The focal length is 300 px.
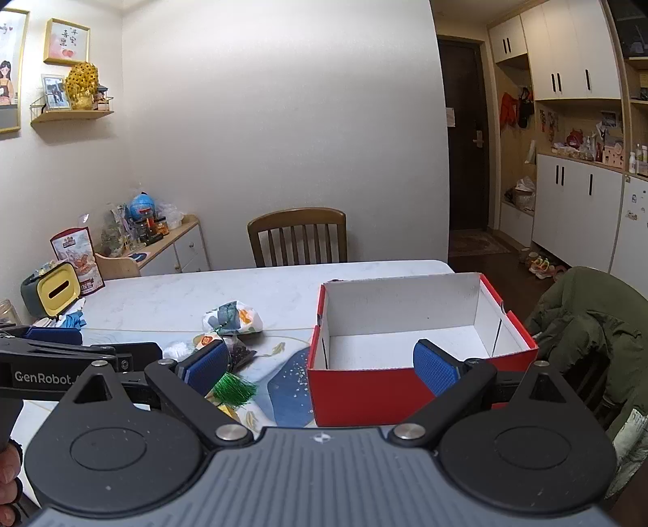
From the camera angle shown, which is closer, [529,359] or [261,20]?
[529,359]

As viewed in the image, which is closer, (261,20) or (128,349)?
(128,349)

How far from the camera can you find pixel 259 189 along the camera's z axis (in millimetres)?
1408

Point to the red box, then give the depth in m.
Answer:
(365,393), 0.322 m

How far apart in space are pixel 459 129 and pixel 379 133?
6.262 feet

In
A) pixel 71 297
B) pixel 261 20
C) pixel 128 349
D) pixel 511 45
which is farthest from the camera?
pixel 511 45

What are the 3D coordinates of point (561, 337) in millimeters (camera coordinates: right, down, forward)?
(654, 181, 618)

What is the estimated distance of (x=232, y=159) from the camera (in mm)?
1348

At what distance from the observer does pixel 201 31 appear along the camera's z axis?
1.067 metres

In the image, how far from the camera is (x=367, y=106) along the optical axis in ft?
4.065

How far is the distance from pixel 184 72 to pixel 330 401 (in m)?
1.566

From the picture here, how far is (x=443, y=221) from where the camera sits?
57.18 inches

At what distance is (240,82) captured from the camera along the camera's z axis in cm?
119.7

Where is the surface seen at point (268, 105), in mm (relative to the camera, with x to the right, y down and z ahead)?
(-241, -764, 1246)

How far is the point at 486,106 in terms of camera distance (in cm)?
247.3

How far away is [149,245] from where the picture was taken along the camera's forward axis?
3.751 feet

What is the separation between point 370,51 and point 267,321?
1274 millimetres

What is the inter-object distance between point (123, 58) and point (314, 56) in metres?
1.066
